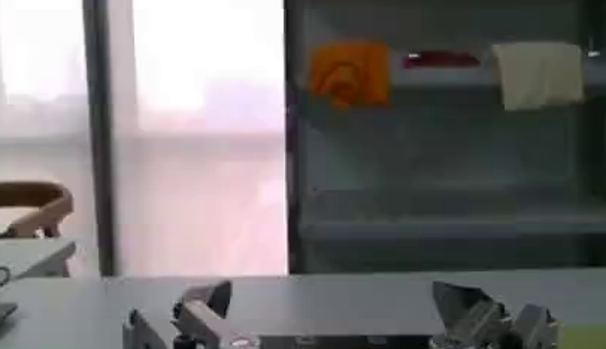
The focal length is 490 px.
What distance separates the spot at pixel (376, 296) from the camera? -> Roughly 56 centimetres from the viewpoint.
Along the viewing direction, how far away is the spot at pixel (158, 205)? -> The camera is 181 centimetres from the spot at pixel (158, 205).
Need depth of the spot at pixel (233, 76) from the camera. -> Its depth is about 173 centimetres.
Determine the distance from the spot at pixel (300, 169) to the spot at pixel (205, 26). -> About 63 centimetres apart.
